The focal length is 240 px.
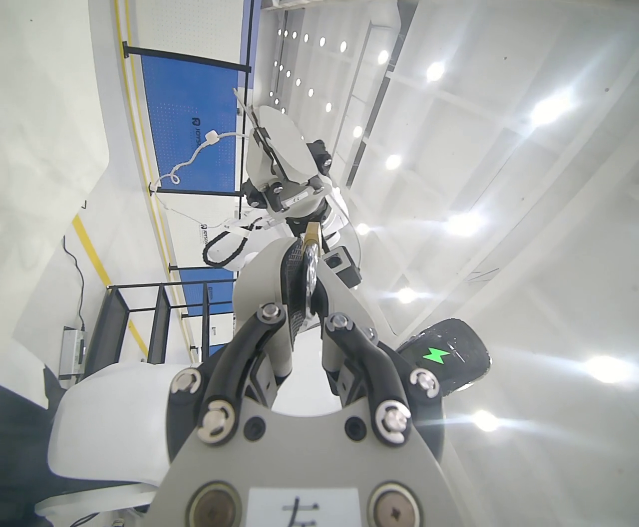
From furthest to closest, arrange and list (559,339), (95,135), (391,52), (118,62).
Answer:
1. (391,52)
2. (559,339)
3. (118,62)
4. (95,135)

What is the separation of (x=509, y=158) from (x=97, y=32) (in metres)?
7.308

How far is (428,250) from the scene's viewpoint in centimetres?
740.3

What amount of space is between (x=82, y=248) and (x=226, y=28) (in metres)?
2.352

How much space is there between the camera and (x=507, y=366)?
508.6cm

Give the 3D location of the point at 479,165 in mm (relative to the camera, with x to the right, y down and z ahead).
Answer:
(4297, -2482, 5877)

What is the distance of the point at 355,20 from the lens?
8.279 meters

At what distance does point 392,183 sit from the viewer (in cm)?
818.2

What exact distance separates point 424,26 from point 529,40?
133.03 inches

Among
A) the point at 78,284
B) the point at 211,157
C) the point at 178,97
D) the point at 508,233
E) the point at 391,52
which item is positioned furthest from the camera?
the point at 391,52

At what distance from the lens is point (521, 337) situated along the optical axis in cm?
487.7

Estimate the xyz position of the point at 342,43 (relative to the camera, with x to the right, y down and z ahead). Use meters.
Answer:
(1.234, -8.472, 8.744)

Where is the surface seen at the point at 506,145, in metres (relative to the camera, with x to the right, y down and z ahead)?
(4.586, -2.752, 5.303)

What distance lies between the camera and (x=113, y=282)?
6.782 feet

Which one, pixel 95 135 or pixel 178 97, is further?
pixel 178 97

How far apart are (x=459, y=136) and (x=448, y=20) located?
3225 millimetres

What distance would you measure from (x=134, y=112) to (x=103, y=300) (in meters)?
2.056

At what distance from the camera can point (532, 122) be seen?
469.8cm

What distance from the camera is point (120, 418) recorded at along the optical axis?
0.357 meters

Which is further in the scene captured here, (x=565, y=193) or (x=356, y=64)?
(x=356, y=64)

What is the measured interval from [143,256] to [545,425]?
25.241ft

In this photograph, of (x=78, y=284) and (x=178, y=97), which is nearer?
(x=78, y=284)

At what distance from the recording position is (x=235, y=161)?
10.398ft
